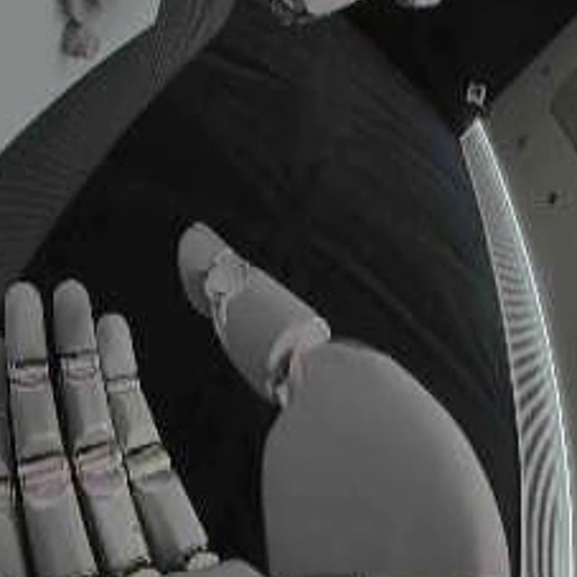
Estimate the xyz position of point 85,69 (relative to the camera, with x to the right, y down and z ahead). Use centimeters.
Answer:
(-14.8, -14.5, 22.2)

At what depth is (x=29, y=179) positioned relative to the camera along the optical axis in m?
0.223

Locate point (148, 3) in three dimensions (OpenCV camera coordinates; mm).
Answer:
(-120, -227, 279)

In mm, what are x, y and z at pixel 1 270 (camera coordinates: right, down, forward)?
(-240, -23, 226)

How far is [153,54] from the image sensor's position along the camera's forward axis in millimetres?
385

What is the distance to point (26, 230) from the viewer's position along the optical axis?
0.816 ft

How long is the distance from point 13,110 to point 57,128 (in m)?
0.086

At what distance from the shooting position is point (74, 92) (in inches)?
9.50

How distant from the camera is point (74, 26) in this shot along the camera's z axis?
0.570 feet

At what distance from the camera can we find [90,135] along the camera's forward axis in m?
0.310

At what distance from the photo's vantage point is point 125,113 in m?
0.385

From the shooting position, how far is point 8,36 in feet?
0.410

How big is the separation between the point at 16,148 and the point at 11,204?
0.041 meters

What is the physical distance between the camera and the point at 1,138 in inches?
6.16
